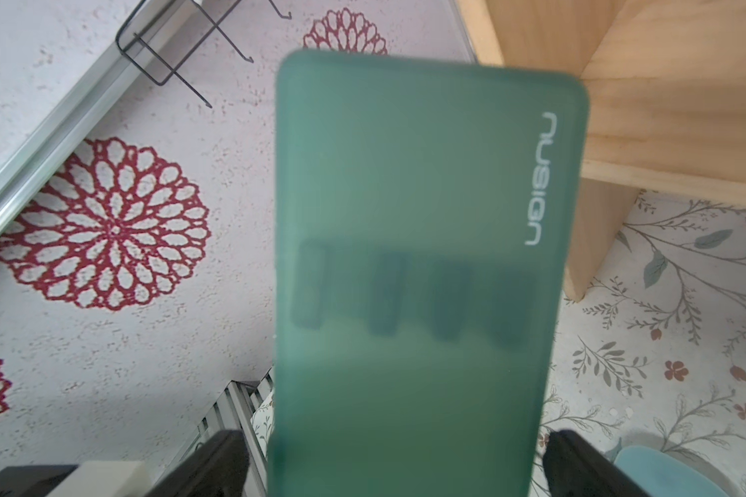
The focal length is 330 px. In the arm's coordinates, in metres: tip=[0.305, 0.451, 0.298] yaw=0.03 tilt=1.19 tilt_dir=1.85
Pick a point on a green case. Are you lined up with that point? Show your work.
Green case: at (427, 157)
Where the gripper would land if it went straight down: (397, 451)
Gap right in the image ≈ 0.036 m
Gap up in the image ≈ 0.050 m
Image right, in the arm's axes = (cos(yaw), sin(yaw)) = (cos(0.03), sin(0.03)) = (1.000, 0.030)
Image up, in the arm's axes = (-sin(yaw), cos(yaw)) = (-0.030, 1.000)
Move = gap right × image right + gap up × image up = 0.036 × (1.000, 0.030) + 0.050 × (-0.030, 1.000) = (0.034, 0.051) m
Target = tip + move = (0.305, 0.451) + (0.034, 0.051) = (0.339, 0.502) m
Distance to move = √(0.034² + 0.051²) = 0.061 m
Lined up (within 0.02 m)? 0.061 ≥ 0.02, so no
